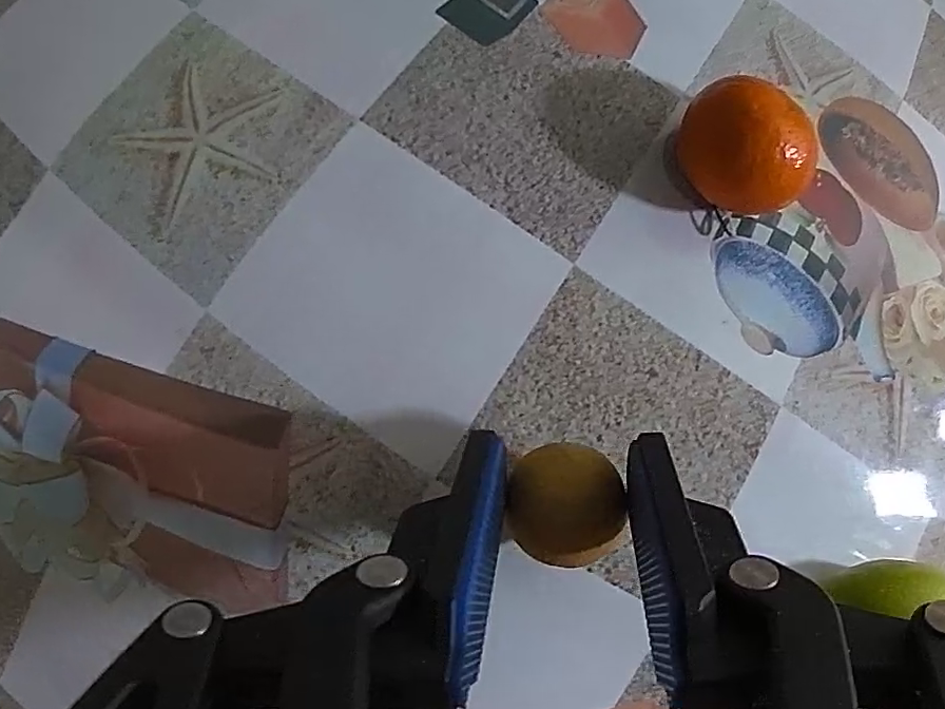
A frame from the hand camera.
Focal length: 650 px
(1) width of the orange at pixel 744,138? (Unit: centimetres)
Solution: 3.5
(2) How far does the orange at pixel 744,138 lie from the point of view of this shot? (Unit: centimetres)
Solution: 14.4
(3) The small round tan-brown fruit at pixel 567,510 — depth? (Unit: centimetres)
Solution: 11.5
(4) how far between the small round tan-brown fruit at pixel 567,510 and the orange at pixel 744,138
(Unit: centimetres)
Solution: 9.1
